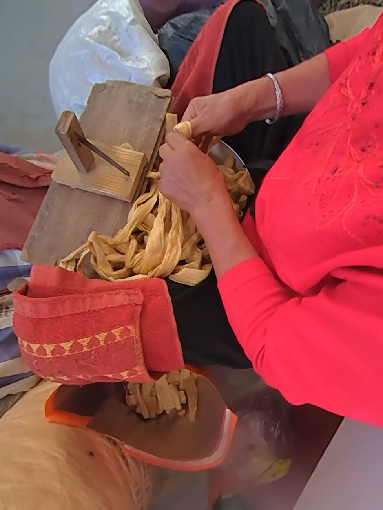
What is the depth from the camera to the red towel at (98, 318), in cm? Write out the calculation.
Opposite edges: (12, 324), (176, 324)
True size across the view ≈ 19.2 cm
Size in the image = 176 - 12 = 164 px
Focal length ≈ 250 px
Depth = focal length * true size / size in the image = 250 * 19.2 / 164 = 29.3 cm
